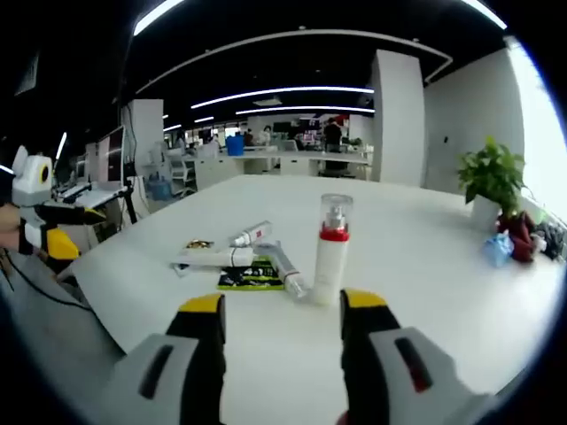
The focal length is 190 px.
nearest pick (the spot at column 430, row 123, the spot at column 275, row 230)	the spot at column 275, row 230
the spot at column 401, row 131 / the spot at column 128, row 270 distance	2.97 m
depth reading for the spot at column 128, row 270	0.30 m
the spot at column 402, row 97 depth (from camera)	1.82 m
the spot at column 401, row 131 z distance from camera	2.04 m
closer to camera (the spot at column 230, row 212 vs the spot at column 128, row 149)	the spot at column 230, row 212
